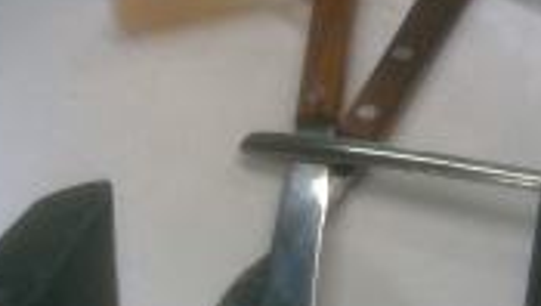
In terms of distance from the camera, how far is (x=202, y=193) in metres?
0.212

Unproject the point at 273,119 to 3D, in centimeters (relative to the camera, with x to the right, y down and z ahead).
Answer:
(0.1, -1.1, 22.6)

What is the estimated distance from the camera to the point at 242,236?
200 mm

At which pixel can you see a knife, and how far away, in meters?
[298, 258], 0.182 meters

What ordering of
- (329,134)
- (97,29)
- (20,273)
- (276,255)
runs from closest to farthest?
(20,273) < (276,255) < (329,134) < (97,29)

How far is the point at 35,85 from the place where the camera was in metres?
0.259

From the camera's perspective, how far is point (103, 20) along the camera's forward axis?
275mm

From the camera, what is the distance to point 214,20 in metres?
0.262

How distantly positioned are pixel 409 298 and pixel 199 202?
0.071 m

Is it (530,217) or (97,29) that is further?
(97,29)

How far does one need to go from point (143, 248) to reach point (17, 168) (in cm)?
6.3

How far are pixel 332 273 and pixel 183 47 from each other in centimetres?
11.2

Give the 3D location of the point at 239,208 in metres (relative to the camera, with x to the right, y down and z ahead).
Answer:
(-0.010, 0.017, 0.206)

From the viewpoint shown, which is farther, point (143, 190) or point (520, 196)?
point (143, 190)

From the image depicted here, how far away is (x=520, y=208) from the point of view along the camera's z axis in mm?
188

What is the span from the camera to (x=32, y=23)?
0.928 ft

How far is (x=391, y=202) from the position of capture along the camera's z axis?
0.648 feet

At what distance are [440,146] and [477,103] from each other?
21 mm
